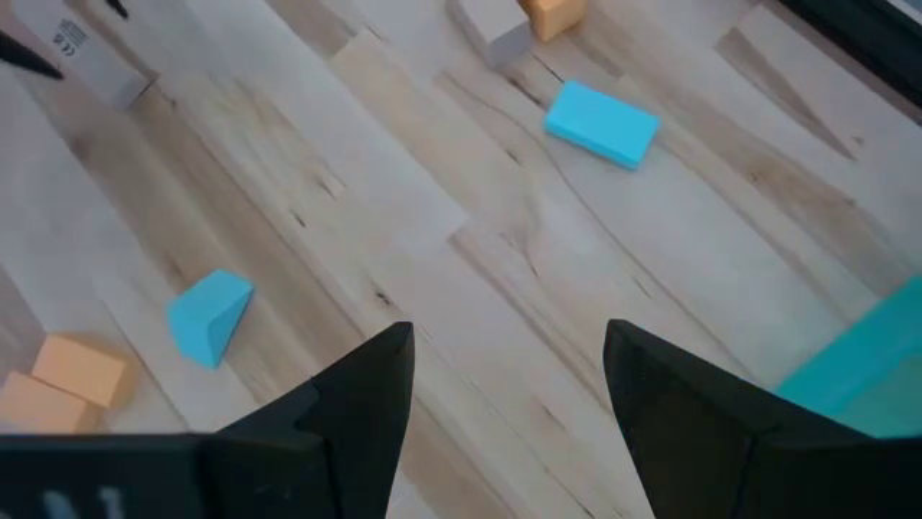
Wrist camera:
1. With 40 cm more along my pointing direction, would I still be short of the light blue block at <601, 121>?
No
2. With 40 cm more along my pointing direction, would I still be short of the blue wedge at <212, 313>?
No
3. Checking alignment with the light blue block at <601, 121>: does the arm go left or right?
Right
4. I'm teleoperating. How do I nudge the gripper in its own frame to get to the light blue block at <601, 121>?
6.8 cm to the right / 3.7 cm up / 18.9 cm forward
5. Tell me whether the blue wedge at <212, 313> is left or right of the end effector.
Left
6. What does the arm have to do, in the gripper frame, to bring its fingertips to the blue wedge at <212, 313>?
16.3 cm to the left / 7.0 cm down / 15.4 cm forward
